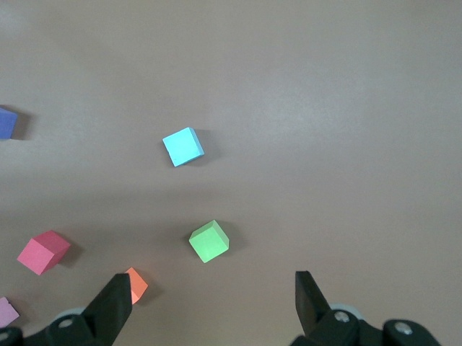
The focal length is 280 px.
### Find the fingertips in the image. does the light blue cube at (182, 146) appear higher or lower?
The light blue cube at (182, 146) is higher in the image.

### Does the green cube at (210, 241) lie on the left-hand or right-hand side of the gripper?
The answer is left.

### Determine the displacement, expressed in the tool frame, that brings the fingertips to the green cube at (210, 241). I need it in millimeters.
Shift 31 millimeters to the left, 126 millimeters down and 402 millimeters forward.

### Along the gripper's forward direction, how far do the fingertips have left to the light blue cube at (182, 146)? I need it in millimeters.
407 millimeters along the approach axis.

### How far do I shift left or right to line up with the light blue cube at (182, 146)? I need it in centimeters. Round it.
About 9 centimeters to the left, I think.

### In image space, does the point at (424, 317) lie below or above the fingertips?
The point at (424, 317) appears below the fingertips in the image.

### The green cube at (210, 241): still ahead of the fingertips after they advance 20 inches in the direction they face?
No.

